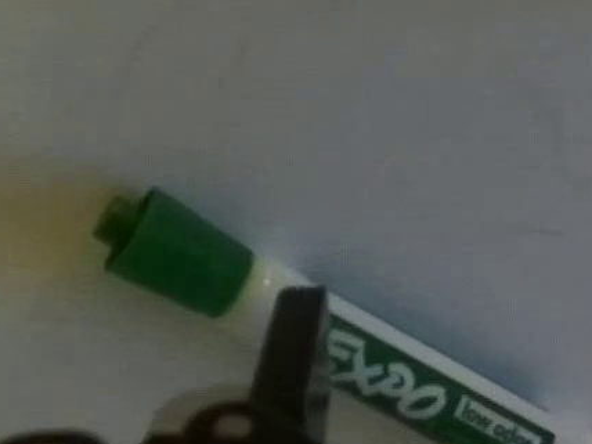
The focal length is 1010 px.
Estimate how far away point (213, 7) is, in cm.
18.7
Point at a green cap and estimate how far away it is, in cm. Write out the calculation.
Pixel: (181, 257)
Edge pixels: (104, 212), (238, 292)
Span in pixels = √((238 − 104)² + (292 − 212)²) = 156 px
Actual span ≈ 3.0 cm
Distance from the camera = focal length × actual span ÷ span in pixels = 1010 × 3.0 ÷ 156 = 19.4 cm
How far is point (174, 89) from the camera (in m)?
0.192
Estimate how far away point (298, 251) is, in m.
0.210
